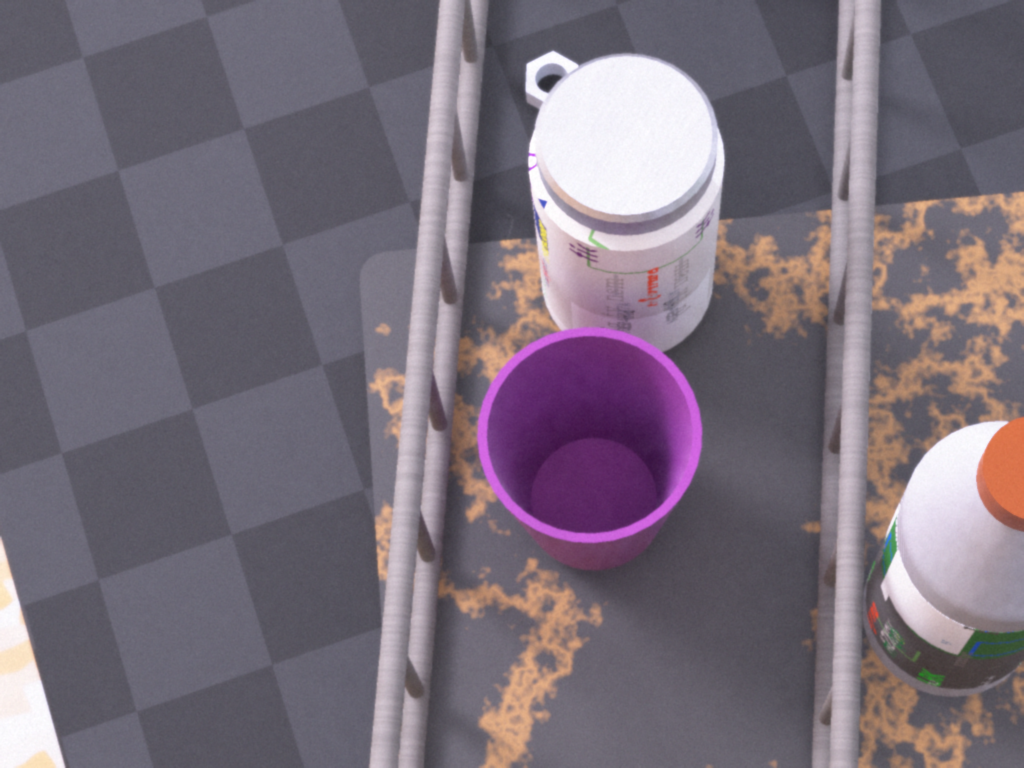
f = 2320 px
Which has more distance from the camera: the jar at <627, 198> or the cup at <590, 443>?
the cup
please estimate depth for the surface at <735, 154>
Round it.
34in
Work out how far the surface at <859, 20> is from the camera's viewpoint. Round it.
31in
